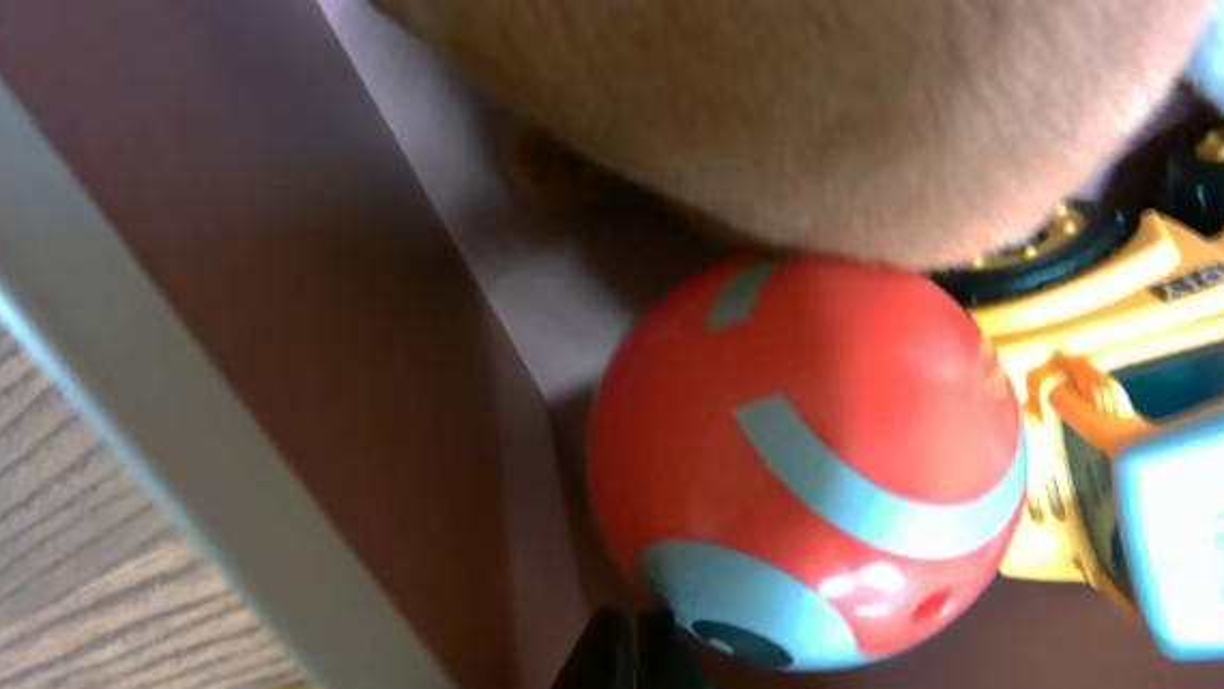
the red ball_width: 2.1 inches.
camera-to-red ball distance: 3.0 inches.
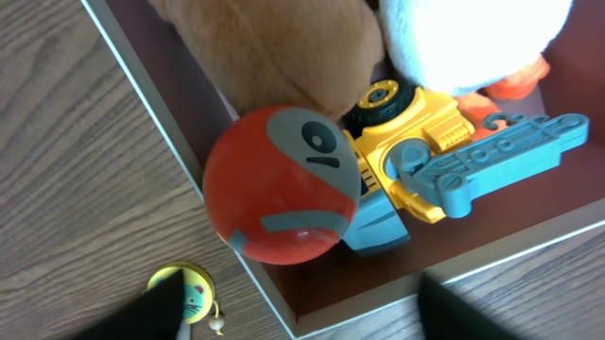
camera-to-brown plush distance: 4.5 inches.
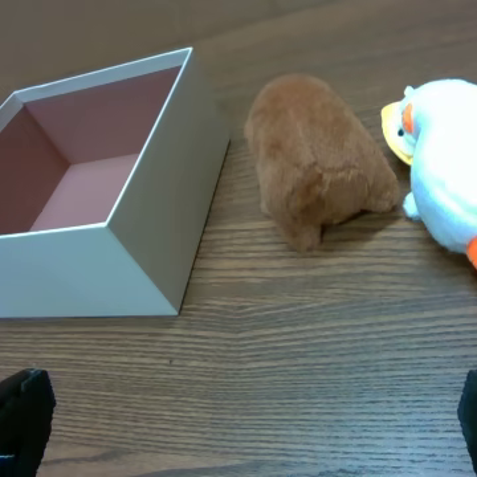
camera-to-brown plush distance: 9.6 inches.
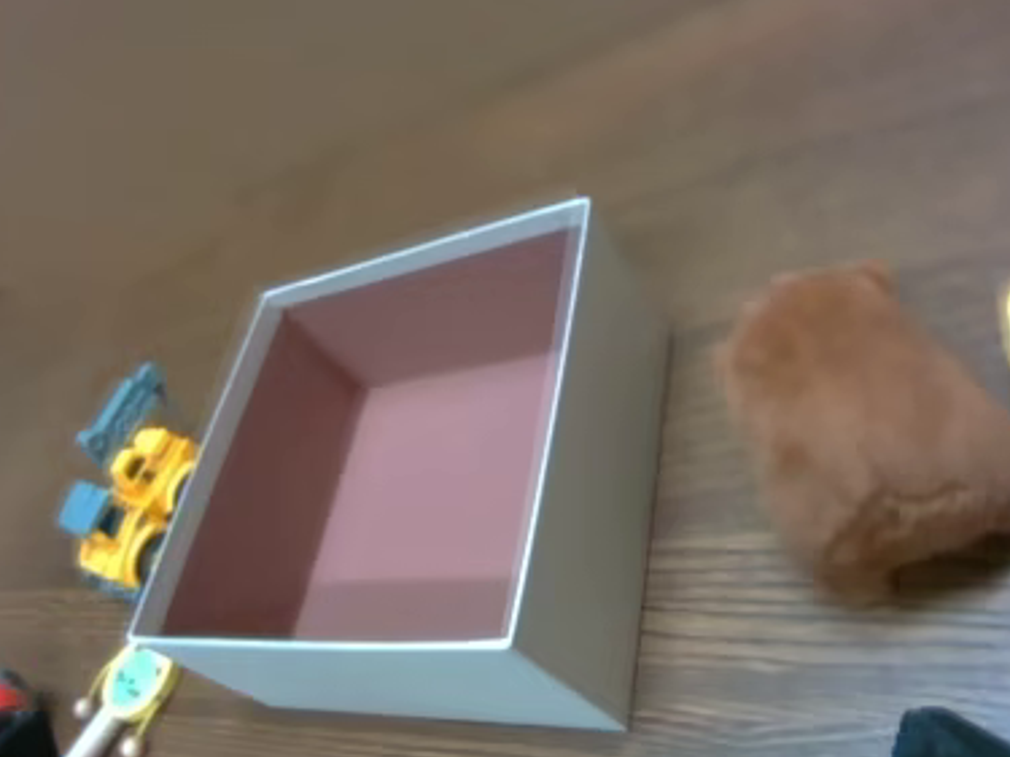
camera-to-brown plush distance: 9.9 inches.
